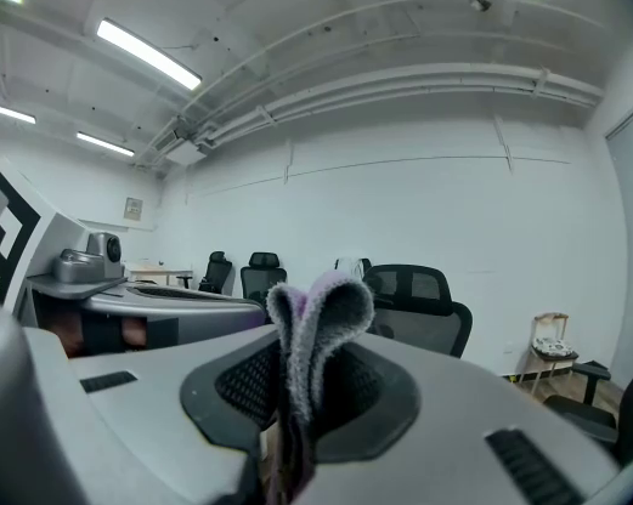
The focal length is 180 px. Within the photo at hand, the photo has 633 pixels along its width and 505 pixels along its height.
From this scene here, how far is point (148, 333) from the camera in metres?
0.069

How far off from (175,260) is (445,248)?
432.9 centimetres

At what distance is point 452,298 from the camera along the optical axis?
1.406m

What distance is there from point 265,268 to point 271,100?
7.879 feet

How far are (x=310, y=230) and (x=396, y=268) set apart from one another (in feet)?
4.570

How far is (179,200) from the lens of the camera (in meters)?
3.353

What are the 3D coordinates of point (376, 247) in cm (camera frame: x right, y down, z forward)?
(56.4, -4.7, 170.8)

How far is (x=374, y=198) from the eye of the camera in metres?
1.731

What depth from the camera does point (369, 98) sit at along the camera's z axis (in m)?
1.428

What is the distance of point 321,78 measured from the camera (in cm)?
178.3

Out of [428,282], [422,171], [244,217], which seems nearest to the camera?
[428,282]

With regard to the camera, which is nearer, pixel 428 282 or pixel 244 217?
pixel 428 282

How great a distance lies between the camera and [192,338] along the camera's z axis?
8.4 cm

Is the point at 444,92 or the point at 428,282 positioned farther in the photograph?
the point at 444,92

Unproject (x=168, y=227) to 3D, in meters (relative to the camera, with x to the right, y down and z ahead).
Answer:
(-3.356, -0.508, 3.458)

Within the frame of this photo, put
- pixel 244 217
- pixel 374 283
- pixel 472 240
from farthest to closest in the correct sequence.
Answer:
pixel 244 217
pixel 472 240
pixel 374 283

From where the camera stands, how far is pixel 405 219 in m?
1.607

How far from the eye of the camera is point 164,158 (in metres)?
3.085

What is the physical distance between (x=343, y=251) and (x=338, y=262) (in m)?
0.171

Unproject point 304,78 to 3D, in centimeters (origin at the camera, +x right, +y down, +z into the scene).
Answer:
(-14.0, -226.4, 180.8)

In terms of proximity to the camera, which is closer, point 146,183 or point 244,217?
point 244,217

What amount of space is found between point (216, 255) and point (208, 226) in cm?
66.5

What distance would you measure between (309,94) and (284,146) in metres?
0.892
